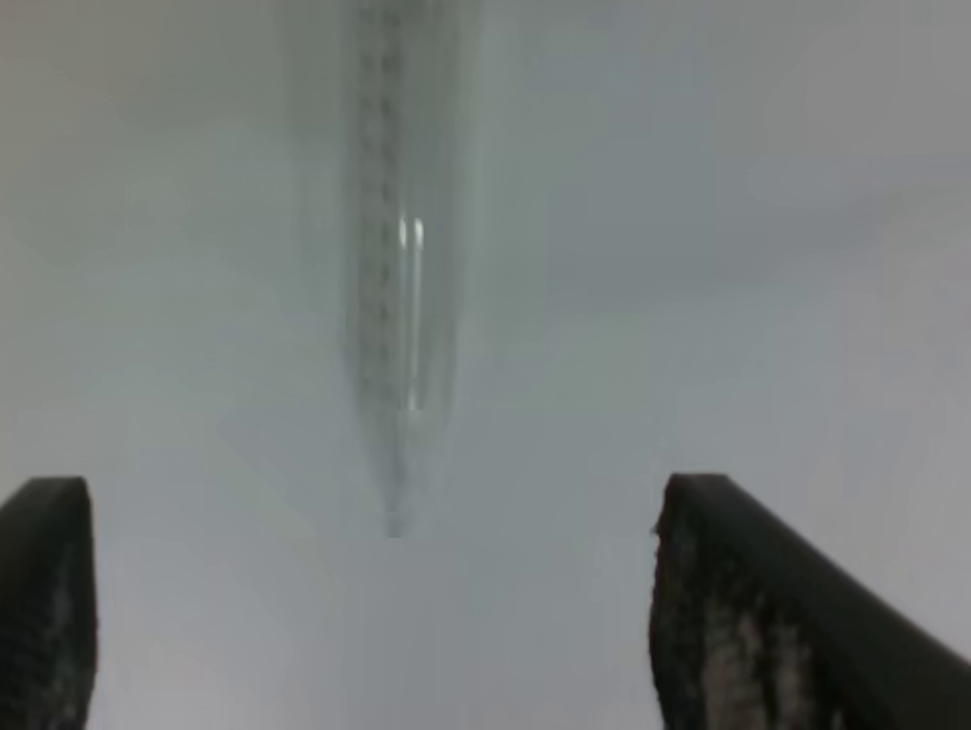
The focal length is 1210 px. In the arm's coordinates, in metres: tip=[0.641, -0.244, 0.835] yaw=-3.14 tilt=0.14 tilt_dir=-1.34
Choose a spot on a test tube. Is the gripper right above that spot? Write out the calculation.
Test tube: at (404, 171)
Where the gripper would land: (351, 294)
Error right in the image ≈ 0.008 m
Error up in the image ≈ 0.022 m
Image right, in the arm's axes = (cos(yaw), sin(yaw)) = (cos(-3.14), sin(-3.14)) = (-1.000, -0.002)
Image up, in the arm's axes = (-sin(yaw), cos(yaw)) = (0.002, -1.000)
Move = error right * image right + error up * image up = 0.008 * (-1.000, -0.002) + 0.022 * (0.002, -1.000) = (-0.008, -0.022) m
New position = tip + move = (0.641, -0.244) + (-0.008, -0.022) = (0.633, -0.266) m
Length of the move = sqrt((-0.008)^2 + (-0.022)^2) = 0.023 m
Lined up (within 0.02 m)? 0.023 >= 0.02, so no
